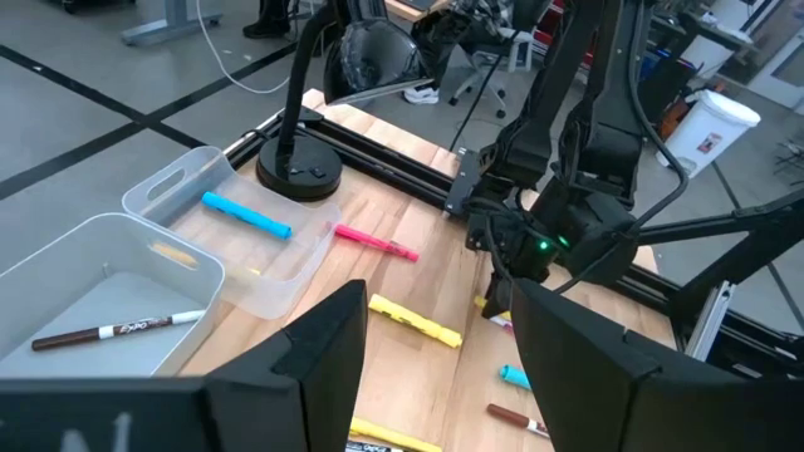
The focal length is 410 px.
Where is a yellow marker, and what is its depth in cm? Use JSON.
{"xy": [381, 305], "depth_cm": 49.2}
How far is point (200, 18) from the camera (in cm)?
259.7
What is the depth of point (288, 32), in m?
2.95
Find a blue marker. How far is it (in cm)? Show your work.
Pixel: (214, 201)
Edge pixels: (202, 196), (290, 234)
Size in the image = √((290 − 202)² + (234 − 196)²) = 96 px
Actual size ≈ 12.1 cm
Depth = focal length × actual size / size in the image = 410 × 12.1 / 96 = 51.7 cm
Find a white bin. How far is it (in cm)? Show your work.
Pixel: (719, 119)
Edge pixels: (692, 108), (725, 148)
Size in the image = √((725 − 692)² + (148 − 108)²) = 52 px
Actual size ≈ 41.3 cm
Depth = focal length × actual size / size in the image = 410 × 41.3 / 52 = 325.6 cm
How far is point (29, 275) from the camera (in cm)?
33.6
